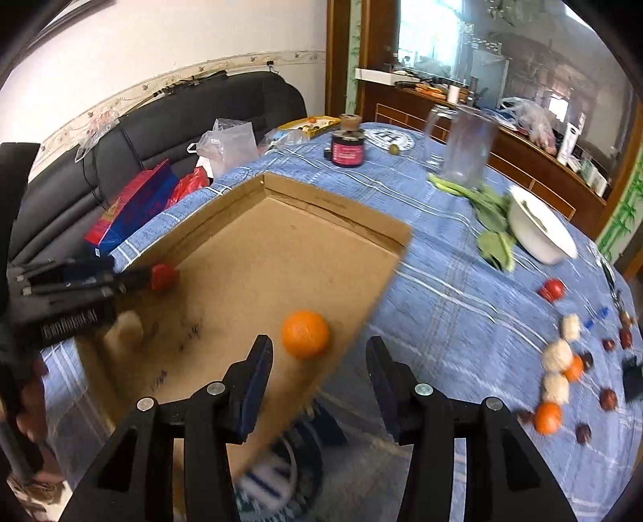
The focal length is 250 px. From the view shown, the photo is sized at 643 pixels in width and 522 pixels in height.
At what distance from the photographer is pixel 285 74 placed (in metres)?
1.069

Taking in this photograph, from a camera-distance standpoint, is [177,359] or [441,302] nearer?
[177,359]

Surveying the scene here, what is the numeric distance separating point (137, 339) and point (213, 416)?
175mm

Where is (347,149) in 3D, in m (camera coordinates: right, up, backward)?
(0.048, 0.207, -0.359)

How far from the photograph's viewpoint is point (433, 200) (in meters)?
0.332

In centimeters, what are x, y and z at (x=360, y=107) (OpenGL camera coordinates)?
(22.3, 88.1, -105.2)

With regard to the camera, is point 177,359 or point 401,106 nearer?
point 177,359

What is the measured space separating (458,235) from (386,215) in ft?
0.404

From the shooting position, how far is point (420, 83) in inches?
30.19

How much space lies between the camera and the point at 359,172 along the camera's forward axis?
372 millimetres

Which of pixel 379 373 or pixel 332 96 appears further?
pixel 332 96

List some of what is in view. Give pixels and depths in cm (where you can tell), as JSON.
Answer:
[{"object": "white bowl", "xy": [539, 232]}, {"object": "red tomato", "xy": [163, 275], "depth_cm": 20.7}, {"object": "shallow cardboard box", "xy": [333, 204], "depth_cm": 26.7}, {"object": "orange", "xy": [306, 333], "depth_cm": 16.8}]

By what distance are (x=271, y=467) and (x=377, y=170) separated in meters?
0.424

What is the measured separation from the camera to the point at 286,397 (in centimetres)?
16.4

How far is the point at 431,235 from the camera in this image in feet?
0.905

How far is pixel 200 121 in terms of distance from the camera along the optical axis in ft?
2.708

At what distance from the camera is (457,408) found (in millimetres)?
68

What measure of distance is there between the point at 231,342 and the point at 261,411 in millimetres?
62
